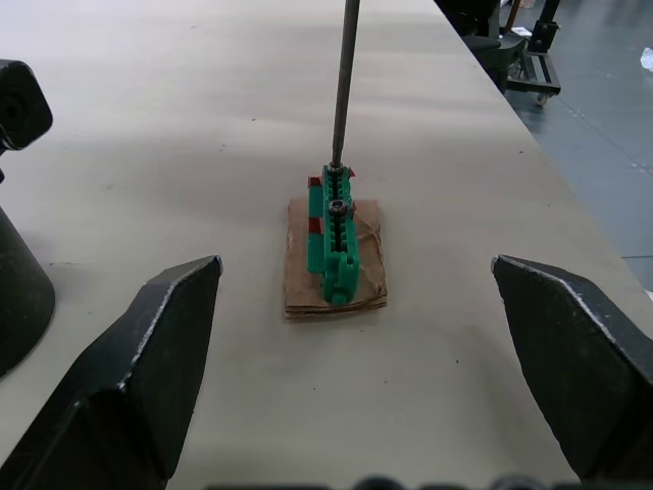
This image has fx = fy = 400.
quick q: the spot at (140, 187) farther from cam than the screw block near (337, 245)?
Yes
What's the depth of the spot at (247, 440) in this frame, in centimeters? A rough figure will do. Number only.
8
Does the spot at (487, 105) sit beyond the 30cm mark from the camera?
No
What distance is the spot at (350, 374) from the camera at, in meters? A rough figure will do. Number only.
0.09
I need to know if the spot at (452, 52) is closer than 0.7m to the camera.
Yes
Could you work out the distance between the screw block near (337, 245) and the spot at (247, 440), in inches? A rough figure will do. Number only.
2
